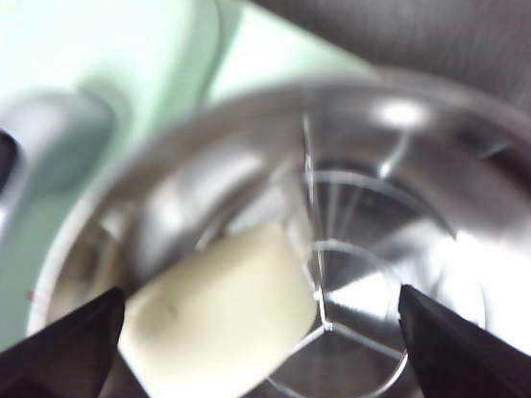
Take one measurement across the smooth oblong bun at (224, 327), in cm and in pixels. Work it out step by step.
Physical size ~ 4.2 cm
Endpoints: (183, 259), (259, 383)
Apparent size = sqrt((259 - 183)**2 + (383 - 259)**2) = 145 px
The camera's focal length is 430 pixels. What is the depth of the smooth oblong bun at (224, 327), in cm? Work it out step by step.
Depth = focal length * physical size / apparent size = 430 * 4.2 / 145 = 12.5 cm
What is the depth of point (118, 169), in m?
0.11
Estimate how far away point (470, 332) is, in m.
0.09
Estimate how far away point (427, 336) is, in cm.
10.3
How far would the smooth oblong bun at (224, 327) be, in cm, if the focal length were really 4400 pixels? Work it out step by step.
Depth = focal length * physical size / apparent size = 4400 * 4.2 / 145 = 127.4 cm
